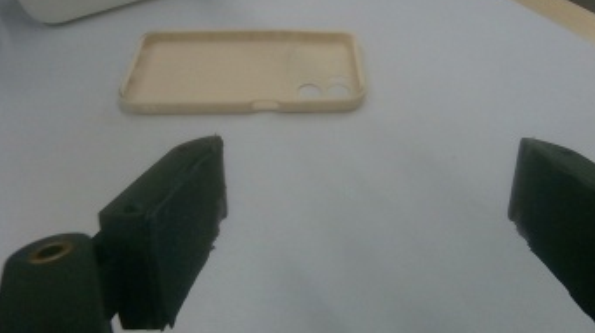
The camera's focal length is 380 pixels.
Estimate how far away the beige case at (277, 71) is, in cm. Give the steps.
Real span ≈ 17.1 cm
Opposite edges: (129, 73), (361, 70)
Span in pixels = √((361 - 129)² + (73 - 70)²) = 232 px
Distance from the camera = focal length × real span / span in pixels = 380 × 17.1 / 232 = 28.0 cm
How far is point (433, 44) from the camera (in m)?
0.323
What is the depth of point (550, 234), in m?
0.084
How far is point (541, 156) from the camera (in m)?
0.087
